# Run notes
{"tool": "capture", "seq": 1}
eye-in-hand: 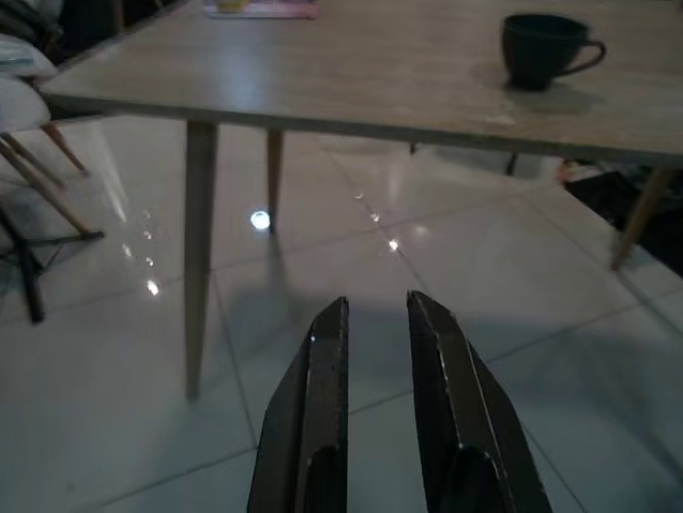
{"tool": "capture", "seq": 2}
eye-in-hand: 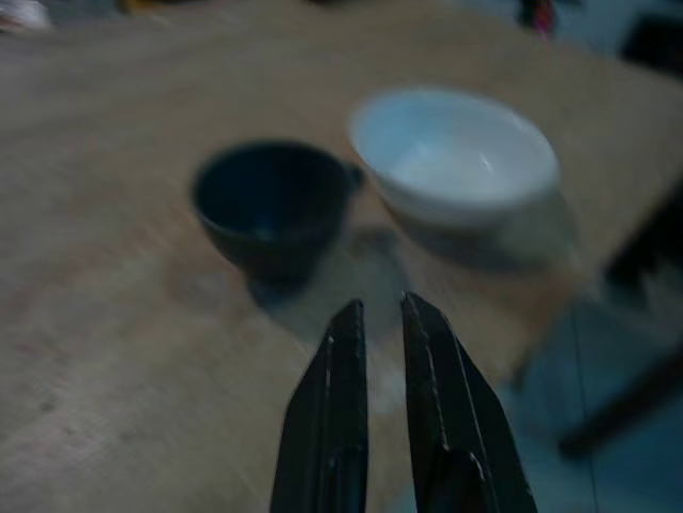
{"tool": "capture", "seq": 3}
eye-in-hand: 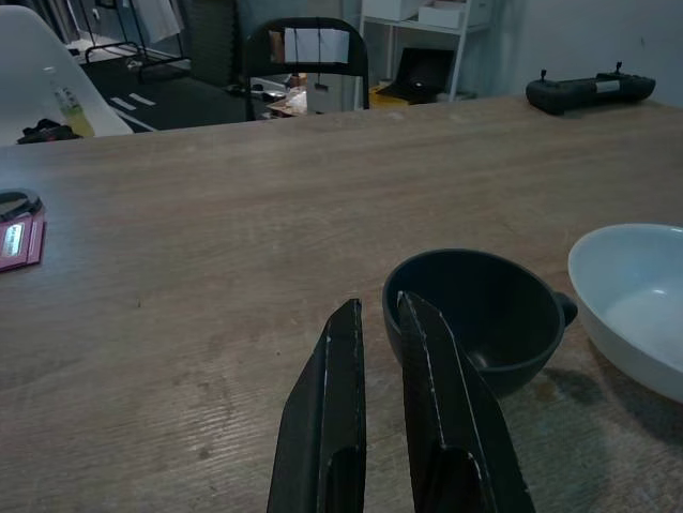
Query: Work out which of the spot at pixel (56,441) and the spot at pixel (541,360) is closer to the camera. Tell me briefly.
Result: The spot at pixel (541,360), by the look of it.
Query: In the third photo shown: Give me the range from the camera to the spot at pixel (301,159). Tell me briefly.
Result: The spot at pixel (301,159) sits about 53.3 centimeters away.
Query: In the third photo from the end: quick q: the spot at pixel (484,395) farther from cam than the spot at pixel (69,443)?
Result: No.
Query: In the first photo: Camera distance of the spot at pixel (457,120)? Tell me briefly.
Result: That's 43.5 centimeters.
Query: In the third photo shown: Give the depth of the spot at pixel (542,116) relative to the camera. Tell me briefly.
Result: 65.8 centimeters.
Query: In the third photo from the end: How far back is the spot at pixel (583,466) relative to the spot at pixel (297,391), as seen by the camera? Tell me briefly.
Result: The spot at pixel (583,466) sits 74.6 centimeters further back.
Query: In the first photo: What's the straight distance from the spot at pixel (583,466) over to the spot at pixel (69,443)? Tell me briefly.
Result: Roughly 96.7 centimeters in a straight line.
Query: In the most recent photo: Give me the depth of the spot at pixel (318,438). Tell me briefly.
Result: That's 6.5 centimeters.
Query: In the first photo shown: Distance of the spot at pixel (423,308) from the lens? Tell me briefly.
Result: 9.2 centimeters from the camera.
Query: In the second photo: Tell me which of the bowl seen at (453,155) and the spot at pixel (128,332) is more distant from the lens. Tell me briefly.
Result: The bowl seen at (453,155), it's more distant.
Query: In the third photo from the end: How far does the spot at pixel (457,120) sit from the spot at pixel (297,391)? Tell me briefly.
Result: About 41.2 centimeters, straight-line.
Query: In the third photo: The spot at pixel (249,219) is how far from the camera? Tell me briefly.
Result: Roughly 42.0 centimeters from the viewpoint.
